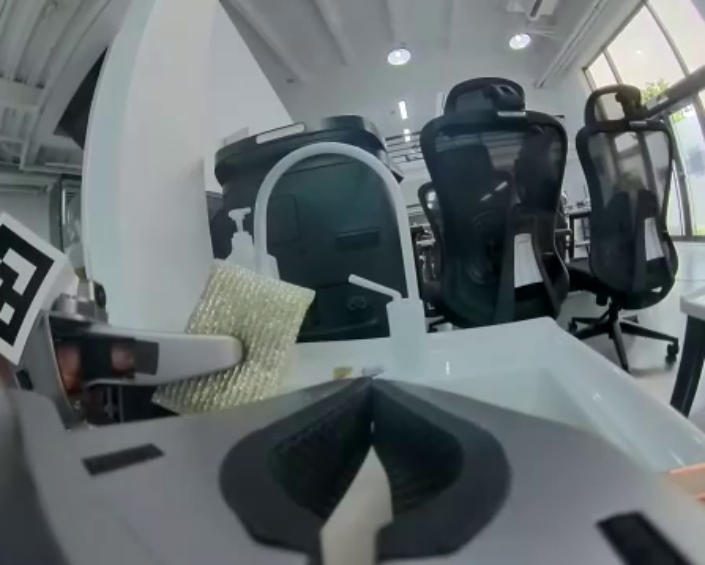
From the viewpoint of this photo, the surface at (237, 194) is 61.6 centimeters away.
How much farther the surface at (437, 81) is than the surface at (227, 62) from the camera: 247.6 centimeters.
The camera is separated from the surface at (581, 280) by 72.9 centimeters.
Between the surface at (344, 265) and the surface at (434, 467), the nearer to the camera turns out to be the surface at (434, 467).
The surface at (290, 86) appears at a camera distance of 432.4 centimeters.
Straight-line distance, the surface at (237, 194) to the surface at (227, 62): 222.2 centimeters.
